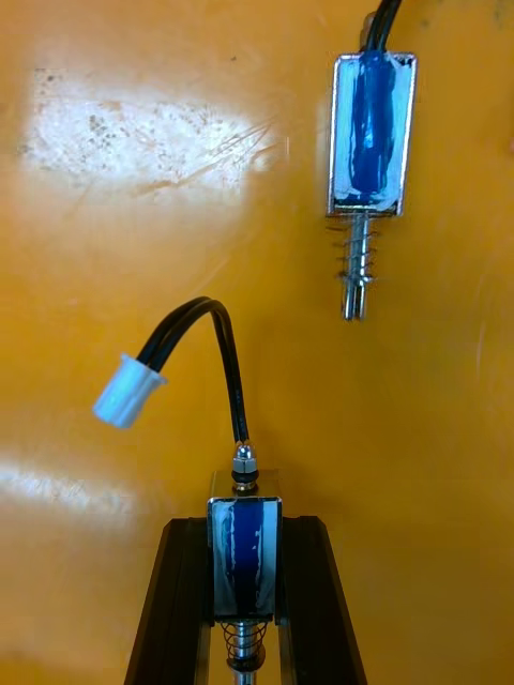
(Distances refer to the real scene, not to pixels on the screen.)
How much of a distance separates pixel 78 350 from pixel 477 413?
0.343 feet

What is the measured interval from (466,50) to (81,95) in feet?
0.286

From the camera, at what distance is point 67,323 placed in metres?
0.107

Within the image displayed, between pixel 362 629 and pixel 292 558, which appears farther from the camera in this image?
pixel 362 629

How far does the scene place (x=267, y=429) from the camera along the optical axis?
11.1 centimetres

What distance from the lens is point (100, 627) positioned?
0.413 ft

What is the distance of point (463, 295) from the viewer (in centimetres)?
10.3

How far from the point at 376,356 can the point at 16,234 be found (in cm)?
9.5

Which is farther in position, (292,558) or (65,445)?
(65,445)

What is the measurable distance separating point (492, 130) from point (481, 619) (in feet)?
0.434

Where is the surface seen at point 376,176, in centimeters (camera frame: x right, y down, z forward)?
(2.6, -3.2, 8.5)

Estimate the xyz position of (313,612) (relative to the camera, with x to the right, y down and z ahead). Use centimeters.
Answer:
(1.2, 4.9, 7.3)

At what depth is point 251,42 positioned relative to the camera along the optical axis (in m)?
0.093

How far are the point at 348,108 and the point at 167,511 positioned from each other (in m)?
0.109

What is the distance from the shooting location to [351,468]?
0.369 feet

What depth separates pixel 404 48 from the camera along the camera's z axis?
92 millimetres

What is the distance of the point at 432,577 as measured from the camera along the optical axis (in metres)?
0.118

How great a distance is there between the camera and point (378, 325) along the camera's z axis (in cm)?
10.5

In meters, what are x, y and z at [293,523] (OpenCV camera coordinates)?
(0.011, 0.044, 0.097)
